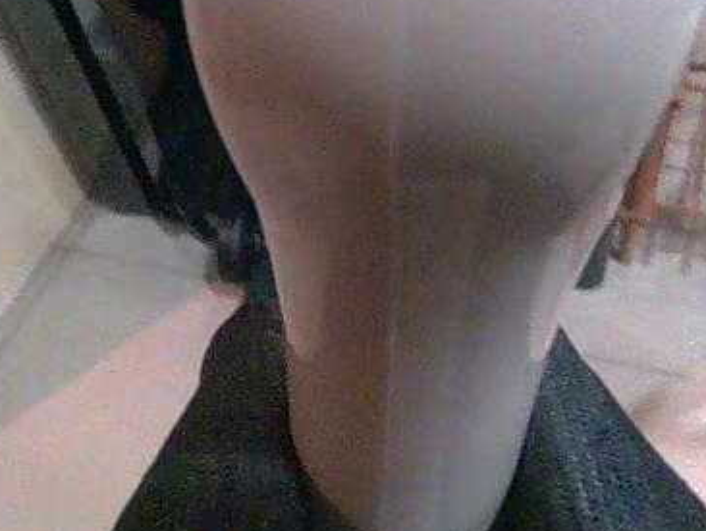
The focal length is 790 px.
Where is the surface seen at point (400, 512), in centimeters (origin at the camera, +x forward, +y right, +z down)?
(6.4, 0.4, 2.0)

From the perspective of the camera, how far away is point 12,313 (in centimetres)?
106.8

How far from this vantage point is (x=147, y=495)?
0.061 m

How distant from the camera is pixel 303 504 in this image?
0.068 metres

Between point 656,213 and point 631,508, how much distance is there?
1.043 meters

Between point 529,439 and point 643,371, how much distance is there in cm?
89.7

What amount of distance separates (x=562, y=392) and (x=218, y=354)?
32 millimetres

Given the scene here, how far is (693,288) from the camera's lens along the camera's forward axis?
957mm

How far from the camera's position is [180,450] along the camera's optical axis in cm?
6.3

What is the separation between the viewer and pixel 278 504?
0.196 ft

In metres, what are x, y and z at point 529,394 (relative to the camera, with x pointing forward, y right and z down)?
(0.062, 0.014, 0.010)

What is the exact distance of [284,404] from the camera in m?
0.068

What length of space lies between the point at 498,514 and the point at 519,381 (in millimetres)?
17

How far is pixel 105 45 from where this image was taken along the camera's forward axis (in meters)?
0.992

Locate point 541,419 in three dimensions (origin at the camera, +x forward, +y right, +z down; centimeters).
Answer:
(6.7, 1.6, 1.3)

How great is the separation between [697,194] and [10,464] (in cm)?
92.7

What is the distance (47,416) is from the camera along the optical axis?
959 mm
